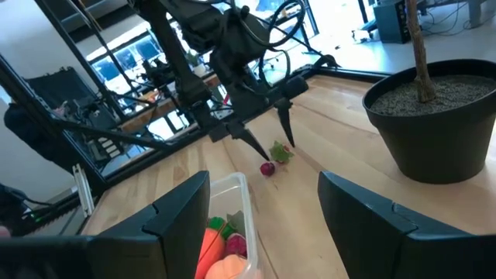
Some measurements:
Relative to where the gripper currently aims, the stem lies seventeen centimetres right and one centimetre up.
To line the gripper up with the potted plant seen at (431, 115), it needs to move fifteen centimetres right.
Projected onto the approach axis, the distance from the fingertips to the potted plant seen at (431, 115) comes to eleven centimetres.
